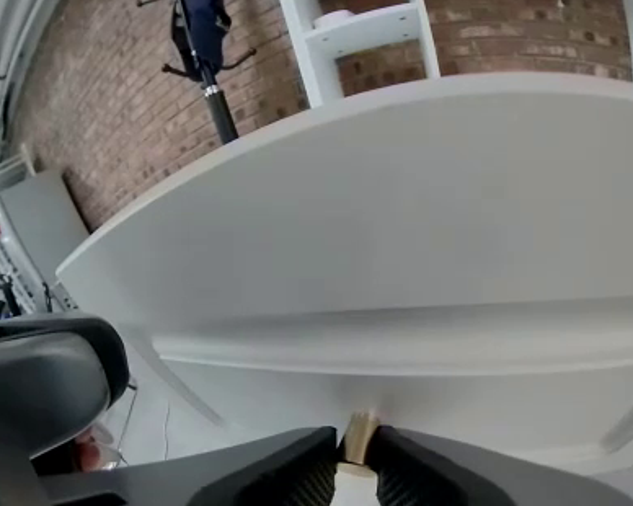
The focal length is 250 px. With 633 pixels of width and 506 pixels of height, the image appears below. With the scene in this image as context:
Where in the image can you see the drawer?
(451, 261)

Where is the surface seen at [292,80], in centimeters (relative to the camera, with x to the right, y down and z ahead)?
(-9.9, -62.6, 85.3)

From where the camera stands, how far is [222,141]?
0.687 m

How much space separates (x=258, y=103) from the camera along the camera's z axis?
3.064ft

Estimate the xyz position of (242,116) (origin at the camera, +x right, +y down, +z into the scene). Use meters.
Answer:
(-0.305, -0.554, 0.978)

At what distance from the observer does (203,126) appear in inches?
41.52

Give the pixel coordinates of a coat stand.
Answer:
(204, 8)

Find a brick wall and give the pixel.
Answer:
(108, 84)

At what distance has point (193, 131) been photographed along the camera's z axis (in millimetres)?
1082

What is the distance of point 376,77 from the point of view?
75.5cm

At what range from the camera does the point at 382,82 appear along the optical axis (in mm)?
755

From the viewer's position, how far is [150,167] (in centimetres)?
126.2

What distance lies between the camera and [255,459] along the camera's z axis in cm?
6.5
